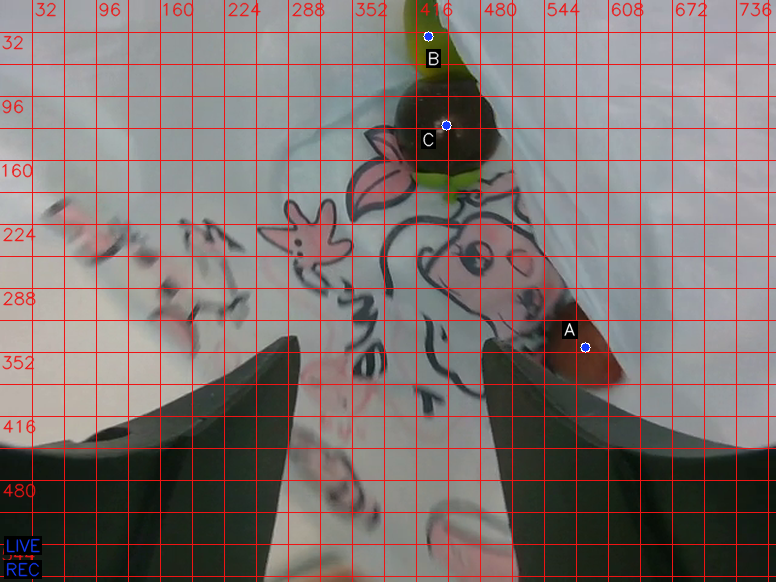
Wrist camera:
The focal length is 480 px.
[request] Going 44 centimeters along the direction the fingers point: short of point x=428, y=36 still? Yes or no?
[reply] no
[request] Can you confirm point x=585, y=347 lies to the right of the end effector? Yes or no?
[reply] yes
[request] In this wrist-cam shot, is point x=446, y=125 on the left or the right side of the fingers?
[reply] Measured against the claw, point x=446, y=125 lies right.
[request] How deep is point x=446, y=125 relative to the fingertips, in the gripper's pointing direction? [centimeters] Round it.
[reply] In the gripper's forward direction, the gap from the tips to point x=446, y=125 measures 19 centimeters.
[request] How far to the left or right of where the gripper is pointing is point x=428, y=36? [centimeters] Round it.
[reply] For the fingers to line up with point x=428, y=36, the hand should shift 3 centimeters to the right.
